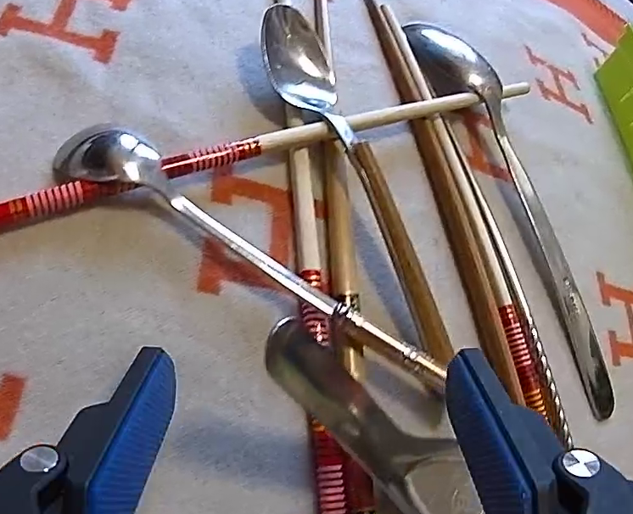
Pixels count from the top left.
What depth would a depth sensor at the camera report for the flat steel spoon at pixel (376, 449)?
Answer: Depth: 4.8 inches.
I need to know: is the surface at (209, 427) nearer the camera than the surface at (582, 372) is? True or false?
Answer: true
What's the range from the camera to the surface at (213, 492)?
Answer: It's about 4.6 inches away.
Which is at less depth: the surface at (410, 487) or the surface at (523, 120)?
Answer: the surface at (410, 487)
